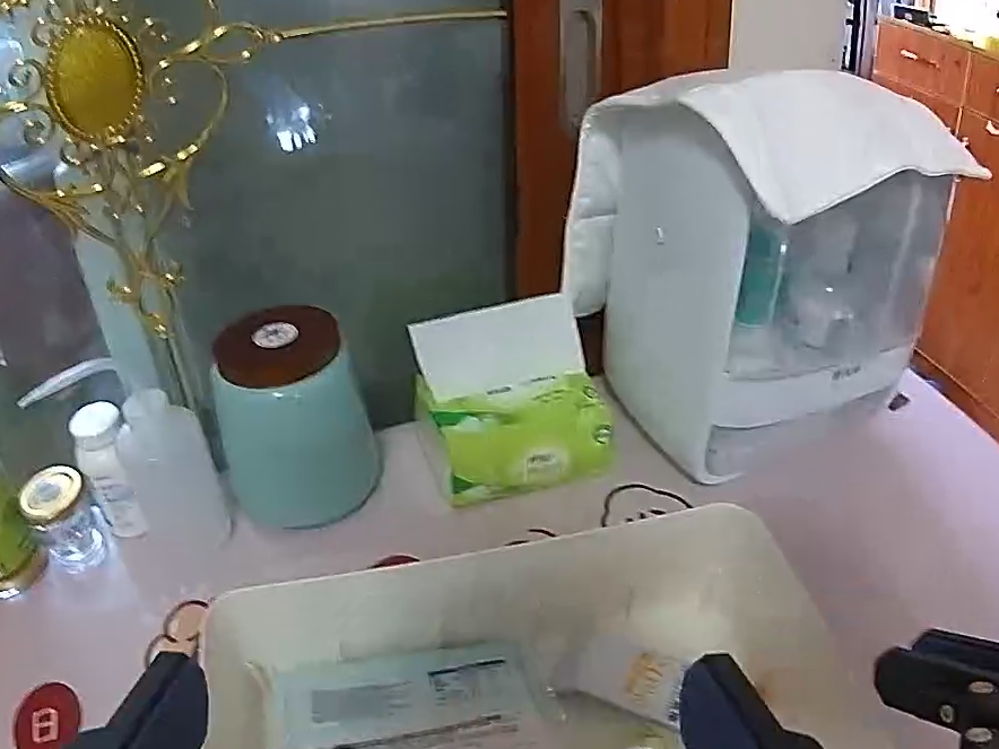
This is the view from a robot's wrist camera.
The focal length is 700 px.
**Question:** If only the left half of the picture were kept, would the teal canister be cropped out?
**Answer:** no

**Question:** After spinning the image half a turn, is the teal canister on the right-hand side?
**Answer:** yes

